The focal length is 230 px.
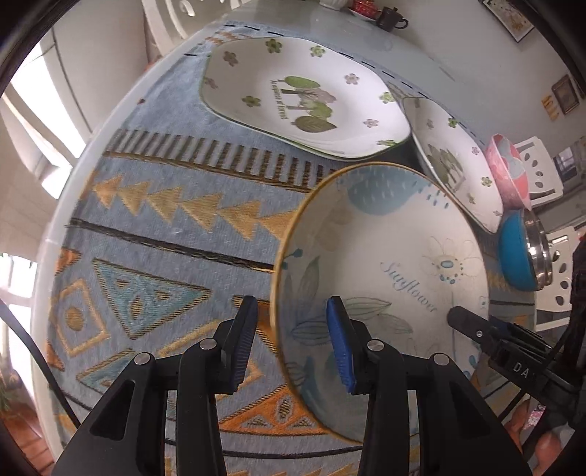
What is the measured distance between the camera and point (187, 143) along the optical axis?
14.6cm

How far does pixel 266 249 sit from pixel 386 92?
0.681 ft

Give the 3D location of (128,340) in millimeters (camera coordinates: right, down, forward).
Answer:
(-98, 58, 100)

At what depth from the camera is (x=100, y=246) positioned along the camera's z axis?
0.359 ft

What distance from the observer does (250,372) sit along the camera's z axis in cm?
11.6

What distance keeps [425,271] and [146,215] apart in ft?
0.69

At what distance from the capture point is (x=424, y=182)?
0.516ft

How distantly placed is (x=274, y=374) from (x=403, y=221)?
0.479 feet

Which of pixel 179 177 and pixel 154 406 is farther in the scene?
pixel 179 177

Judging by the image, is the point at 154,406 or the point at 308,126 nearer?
the point at 154,406

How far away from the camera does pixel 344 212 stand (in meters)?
0.14

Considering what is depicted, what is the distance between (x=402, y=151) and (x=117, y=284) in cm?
27.6

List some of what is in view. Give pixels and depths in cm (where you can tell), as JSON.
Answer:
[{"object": "dark cup", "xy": [390, 18]}, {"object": "patterned table runner", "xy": [158, 234], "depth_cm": 12.3}]

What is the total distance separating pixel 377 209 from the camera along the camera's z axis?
0.16 meters

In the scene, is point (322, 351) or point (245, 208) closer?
point (322, 351)

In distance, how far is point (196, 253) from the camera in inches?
5.00

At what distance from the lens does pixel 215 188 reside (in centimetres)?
14.2

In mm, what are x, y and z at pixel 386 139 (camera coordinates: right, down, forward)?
(80, -88, 163)
